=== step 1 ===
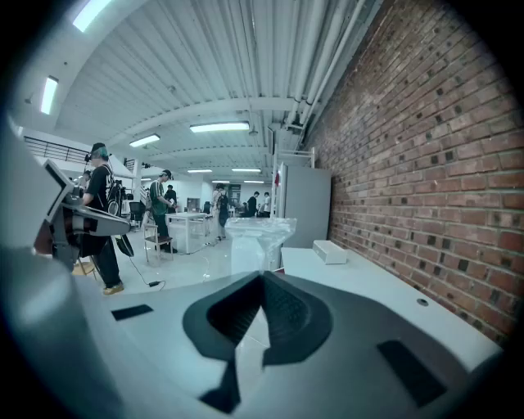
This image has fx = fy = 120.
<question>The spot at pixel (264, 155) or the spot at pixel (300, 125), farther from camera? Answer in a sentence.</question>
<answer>Seen from the camera, of the spot at pixel (264, 155) and the spot at pixel (300, 125) the further one is the spot at pixel (264, 155).</answer>
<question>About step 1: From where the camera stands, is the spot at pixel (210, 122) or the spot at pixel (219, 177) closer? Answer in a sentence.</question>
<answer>Checking the spot at pixel (210, 122) against the spot at pixel (219, 177), the one with less depth is the spot at pixel (210, 122).</answer>
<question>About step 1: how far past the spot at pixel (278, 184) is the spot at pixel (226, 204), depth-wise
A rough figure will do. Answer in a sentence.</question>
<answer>The camera's distance to the spot at pixel (226, 204) is greater than its distance to the spot at pixel (278, 184) by 6 feet.</answer>
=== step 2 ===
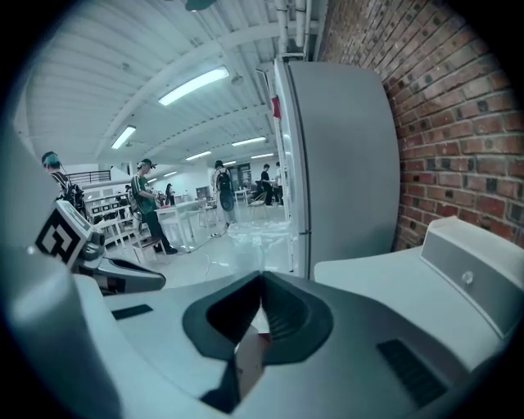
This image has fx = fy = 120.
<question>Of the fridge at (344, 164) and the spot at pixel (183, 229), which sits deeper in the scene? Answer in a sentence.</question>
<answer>Of the two, the fridge at (344, 164) and the spot at pixel (183, 229), the farther is the spot at pixel (183, 229).</answer>
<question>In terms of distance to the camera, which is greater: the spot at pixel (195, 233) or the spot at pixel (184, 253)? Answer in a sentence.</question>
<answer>Between the spot at pixel (195, 233) and the spot at pixel (184, 253), the more distant from the lens is the spot at pixel (195, 233).</answer>
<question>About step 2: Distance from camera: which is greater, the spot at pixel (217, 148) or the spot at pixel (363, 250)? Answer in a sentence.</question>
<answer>Ranking the spot at pixel (217, 148) and the spot at pixel (363, 250) by depth, the farther comes out as the spot at pixel (217, 148).</answer>
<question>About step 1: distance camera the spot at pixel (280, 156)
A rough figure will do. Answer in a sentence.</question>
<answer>Seen from the camera, the spot at pixel (280, 156) lies at a depth of 6 feet.</answer>
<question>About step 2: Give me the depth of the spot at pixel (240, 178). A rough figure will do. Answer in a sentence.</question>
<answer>The z-distance from the camera to the spot at pixel (240, 178) is 13 feet.</answer>
